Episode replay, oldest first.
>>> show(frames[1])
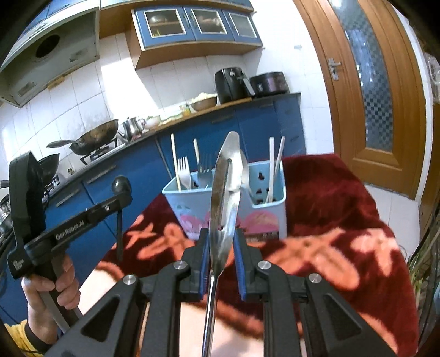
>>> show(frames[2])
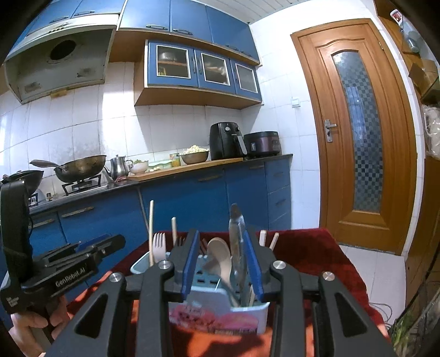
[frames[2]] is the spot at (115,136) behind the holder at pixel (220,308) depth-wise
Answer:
Yes
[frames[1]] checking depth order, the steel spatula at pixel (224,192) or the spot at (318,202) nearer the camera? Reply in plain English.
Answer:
The closer one is the steel spatula at pixel (224,192).
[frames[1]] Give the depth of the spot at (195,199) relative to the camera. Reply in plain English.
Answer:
Maybe 0.245 m.
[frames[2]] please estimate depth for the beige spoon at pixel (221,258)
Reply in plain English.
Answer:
0.206 m or so.
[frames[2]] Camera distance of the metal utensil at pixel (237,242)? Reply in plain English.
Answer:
0.207 m from the camera.
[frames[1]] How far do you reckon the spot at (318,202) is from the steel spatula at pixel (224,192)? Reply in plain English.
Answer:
Roughly 0.241 m in a straight line.
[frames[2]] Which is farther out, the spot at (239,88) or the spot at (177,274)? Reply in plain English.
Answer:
The spot at (239,88) is the more distant one.
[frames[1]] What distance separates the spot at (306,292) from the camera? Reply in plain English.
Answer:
Close to 0.061 m.
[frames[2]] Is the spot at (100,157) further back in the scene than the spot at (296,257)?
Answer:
Yes
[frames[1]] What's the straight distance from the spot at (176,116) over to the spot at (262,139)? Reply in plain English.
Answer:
Estimated: 0.616 m.
